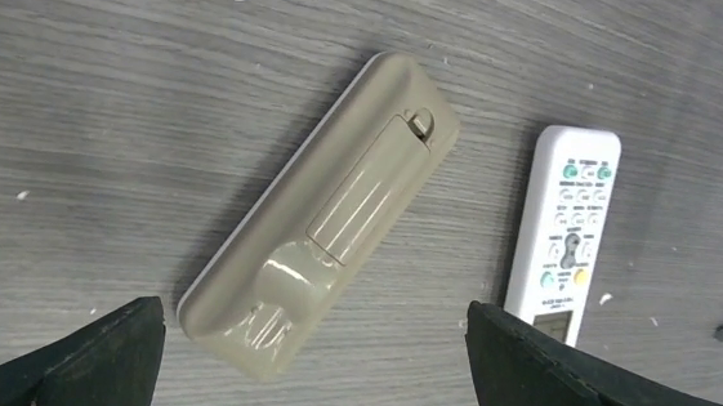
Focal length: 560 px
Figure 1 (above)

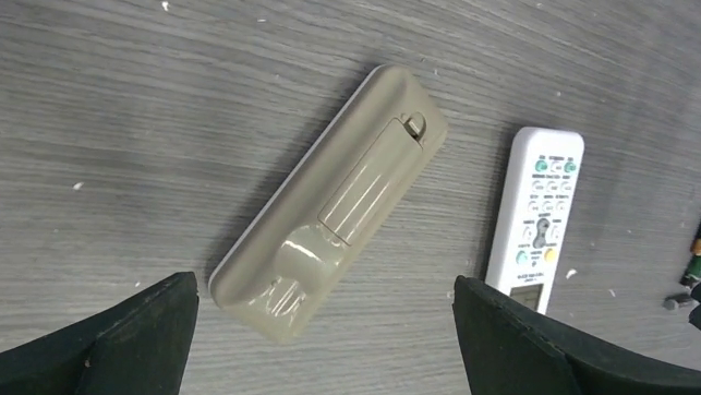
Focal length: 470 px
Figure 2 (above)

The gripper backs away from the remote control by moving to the left.
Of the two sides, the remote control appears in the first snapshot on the right.
